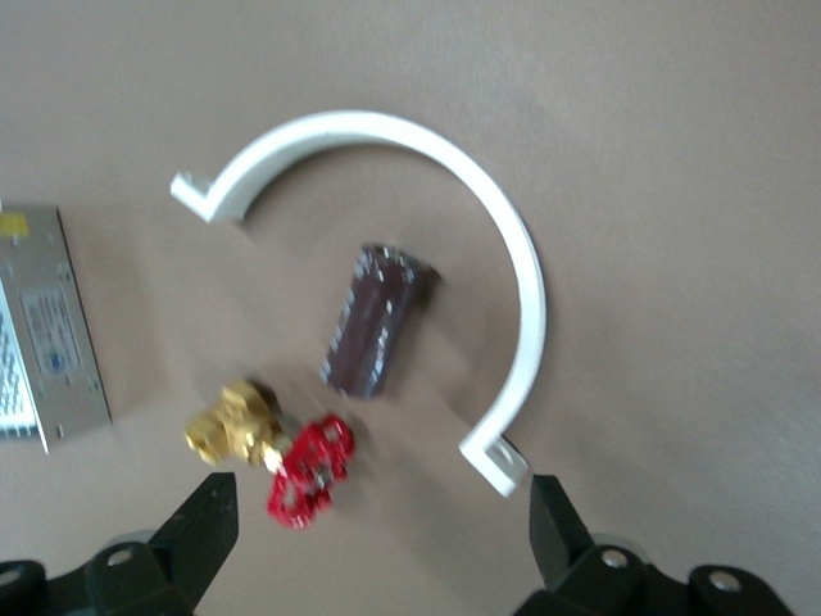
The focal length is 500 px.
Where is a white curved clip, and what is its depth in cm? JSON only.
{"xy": [533, 300], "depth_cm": 18.5}
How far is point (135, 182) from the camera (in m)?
0.26
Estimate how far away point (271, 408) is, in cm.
25.6
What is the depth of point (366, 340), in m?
0.20
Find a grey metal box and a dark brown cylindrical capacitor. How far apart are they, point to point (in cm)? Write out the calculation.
Grey metal box: pixel (45, 320), depth: about 26.4 cm
Dark brown cylindrical capacitor: pixel (375, 320), depth: about 20.2 cm
Offset in the image plane: about 18.2 cm
Depth offset = 26.4 - 20.2 = 6.2 cm
Total distance = sqrt(offset in the image plane^2 + depth offset^2) = sqrt(18.2^2 + 6.2^2) = 19.2 cm
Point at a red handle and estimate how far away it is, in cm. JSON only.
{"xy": [308, 469], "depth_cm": 20.7}
